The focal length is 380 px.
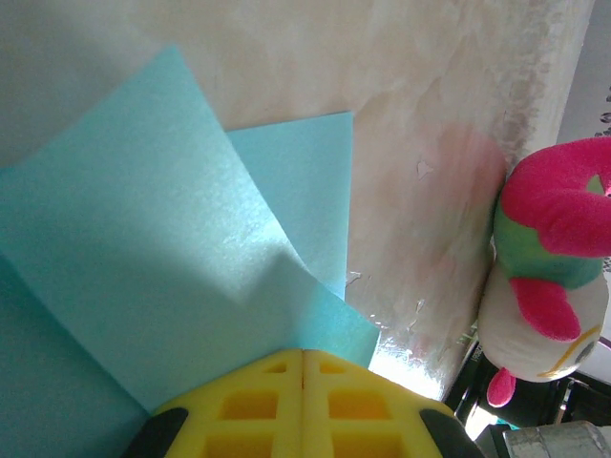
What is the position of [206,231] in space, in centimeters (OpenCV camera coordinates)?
(-1.6, 0.0, 6.4)

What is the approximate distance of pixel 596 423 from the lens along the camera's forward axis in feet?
0.981

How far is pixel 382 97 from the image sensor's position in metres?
0.099

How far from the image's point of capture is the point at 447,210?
0.171m

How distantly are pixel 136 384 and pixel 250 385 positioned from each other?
0.071 feet

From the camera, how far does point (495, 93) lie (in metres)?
0.185

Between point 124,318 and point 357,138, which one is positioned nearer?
point 124,318

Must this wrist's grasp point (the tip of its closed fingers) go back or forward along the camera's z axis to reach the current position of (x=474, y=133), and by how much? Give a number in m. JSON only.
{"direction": "forward", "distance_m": 0.081}

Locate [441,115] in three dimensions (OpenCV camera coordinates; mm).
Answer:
(52, -42, 136)

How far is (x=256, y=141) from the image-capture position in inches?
2.66

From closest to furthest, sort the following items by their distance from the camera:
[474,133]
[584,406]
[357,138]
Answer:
[357,138] < [474,133] < [584,406]

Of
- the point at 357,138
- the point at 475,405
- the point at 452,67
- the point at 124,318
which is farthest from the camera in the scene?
the point at 475,405

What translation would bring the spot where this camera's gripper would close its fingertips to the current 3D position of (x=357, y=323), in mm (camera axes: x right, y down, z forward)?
(18, -5, 25)

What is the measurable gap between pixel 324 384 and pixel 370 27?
79mm

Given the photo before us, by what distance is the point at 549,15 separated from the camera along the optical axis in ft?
0.775

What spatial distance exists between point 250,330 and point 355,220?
0.143ft

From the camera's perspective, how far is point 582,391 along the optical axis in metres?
0.316

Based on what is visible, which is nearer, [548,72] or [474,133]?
[474,133]

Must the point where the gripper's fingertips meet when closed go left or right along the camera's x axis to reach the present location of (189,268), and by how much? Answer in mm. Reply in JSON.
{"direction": "left", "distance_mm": 19}

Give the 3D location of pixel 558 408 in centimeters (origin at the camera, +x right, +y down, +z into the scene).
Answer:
(22.6, 15.4, 32.3)

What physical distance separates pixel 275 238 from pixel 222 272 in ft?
0.046

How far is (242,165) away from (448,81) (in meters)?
0.100

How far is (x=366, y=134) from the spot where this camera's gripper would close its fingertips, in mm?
62

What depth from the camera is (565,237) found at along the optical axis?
209mm

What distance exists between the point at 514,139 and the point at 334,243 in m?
0.214

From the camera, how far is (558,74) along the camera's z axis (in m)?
0.336

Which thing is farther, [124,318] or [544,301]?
[544,301]
